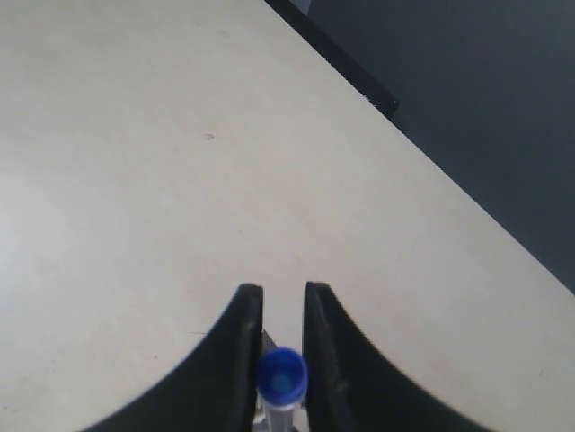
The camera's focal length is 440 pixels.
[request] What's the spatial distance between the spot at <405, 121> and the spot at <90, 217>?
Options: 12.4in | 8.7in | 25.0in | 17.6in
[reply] 25.0in
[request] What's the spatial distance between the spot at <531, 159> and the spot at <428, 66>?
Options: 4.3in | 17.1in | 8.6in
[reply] 8.6in
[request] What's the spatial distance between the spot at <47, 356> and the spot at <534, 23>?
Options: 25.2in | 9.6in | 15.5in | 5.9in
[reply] 25.2in
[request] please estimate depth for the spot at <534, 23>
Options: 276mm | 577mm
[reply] 577mm
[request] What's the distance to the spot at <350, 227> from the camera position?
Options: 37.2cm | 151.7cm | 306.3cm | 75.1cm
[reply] 37.2cm
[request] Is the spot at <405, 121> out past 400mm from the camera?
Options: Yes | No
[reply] Yes
